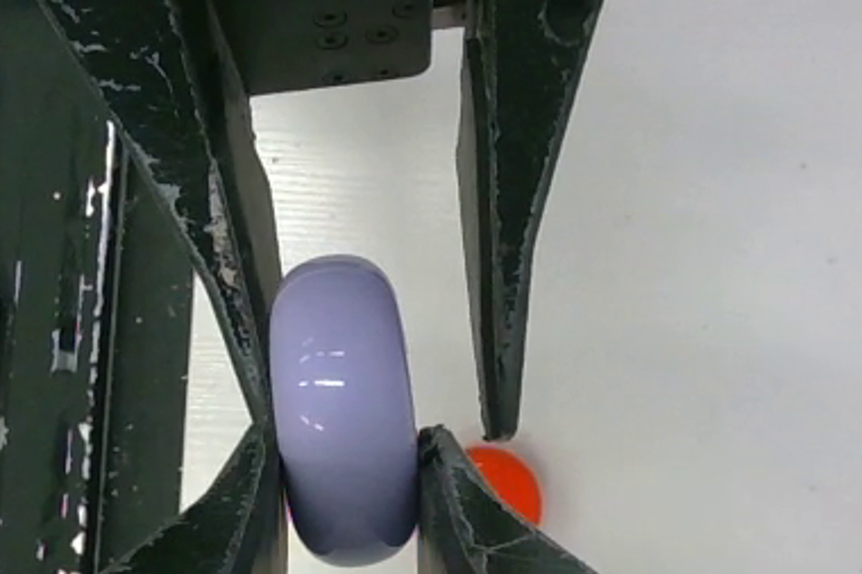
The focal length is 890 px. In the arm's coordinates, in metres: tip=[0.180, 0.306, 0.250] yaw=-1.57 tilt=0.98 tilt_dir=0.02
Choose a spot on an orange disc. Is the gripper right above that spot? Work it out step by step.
Orange disc: pixel (497, 459)
Where the gripper would land: (358, 443)
Offset right in the picture ≈ 0.050 m
Offset up in the picture ≈ -0.012 m
Picture right, in the arm's axes = (cos(yaw), sin(yaw)) = (cos(-1.57), sin(-1.57)) = (0.001, -1.000)
Picture up, in the arm's axes = (-sin(yaw), cos(yaw)) = (1.000, 0.001)
Move = offset right × picture right + offset up × picture up = 0.050 × (0.001, -1.000) + (-0.012) × (1.000, 0.001) = (-0.012, -0.050) m
Target = tip + move = (0.180, 0.306) + (-0.012, -0.050) = (0.168, 0.256) m
Distance to move = √((-0.012)² + (-0.050)²) = 0.051 m
Lined up (within 0.02 m)? 0.051 ≥ 0.02, so no
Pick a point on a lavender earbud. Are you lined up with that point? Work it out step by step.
Lavender earbud: pixel (336, 339)
Where the gripper would land: (358, 443)
Offset right in the picture ≈ -0.003 m
Offset up in the picture ≈ 0.016 m
Picture right, in the arm's axes = (cos(yaw), sin(yaw)) = (cos(-1.57), sin(-1.57)) = (0.001, -1.000)
Picture up, in the arm's axes = (-sin(yaw), cos(yaw)) = (1.000, 0.001)
Move = offset right × picture right + offset up × picture up = -0.003 × (0.001, -1.000) + 0.016 × (1.000, 0.001) = (0.016, 0.003) m
Target = tip + move = (0.180, 0.306) + (0.016, 0.003) = (0.196, 0.309) m
Distance to move = √(0.016² + 0.003²) = 0.016 m
Lined up (within 0.02 m)? 0.016 < 0.02, so yes
